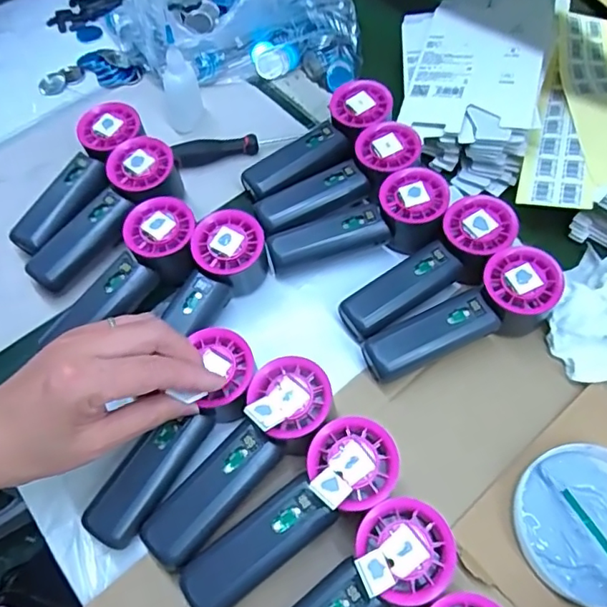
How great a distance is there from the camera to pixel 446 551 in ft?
1.056

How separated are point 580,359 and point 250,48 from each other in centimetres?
46.1

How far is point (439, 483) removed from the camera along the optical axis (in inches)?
15.41

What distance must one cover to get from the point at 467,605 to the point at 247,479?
149 millimetres

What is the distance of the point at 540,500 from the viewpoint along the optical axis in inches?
14.63

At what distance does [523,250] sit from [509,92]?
19.0 centimetres

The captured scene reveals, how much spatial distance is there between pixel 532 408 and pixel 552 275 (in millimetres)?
102

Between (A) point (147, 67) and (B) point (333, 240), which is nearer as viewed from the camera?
(B) point (333, 240)

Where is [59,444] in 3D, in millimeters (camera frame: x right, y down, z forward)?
(-136, 78, 306)

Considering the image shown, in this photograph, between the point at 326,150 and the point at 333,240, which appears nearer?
the point at 333,240

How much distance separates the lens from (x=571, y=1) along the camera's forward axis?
62.8cm

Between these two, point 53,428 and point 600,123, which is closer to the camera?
point 53,428

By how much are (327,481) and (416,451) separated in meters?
0.099

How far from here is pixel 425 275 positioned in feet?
1.440

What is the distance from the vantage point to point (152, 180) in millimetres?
469

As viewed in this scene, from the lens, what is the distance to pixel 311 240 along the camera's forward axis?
18.30 inches

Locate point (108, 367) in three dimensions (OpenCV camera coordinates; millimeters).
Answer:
(-111, 36, 313)

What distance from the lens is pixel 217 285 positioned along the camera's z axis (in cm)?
43.1

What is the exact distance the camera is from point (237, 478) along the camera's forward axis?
360 millimetres

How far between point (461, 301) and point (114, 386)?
257 millimetres

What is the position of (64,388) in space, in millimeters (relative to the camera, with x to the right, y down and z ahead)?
(-127, 45, 292)

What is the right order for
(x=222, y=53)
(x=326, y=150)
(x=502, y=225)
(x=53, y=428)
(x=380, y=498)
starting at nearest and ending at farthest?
(x=53, y=428) → (x=380, y=498) → (x=502, y=225) → (x=326, y=150) → (x=222, y=53)

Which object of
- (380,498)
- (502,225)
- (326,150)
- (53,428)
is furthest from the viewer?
(326,150)
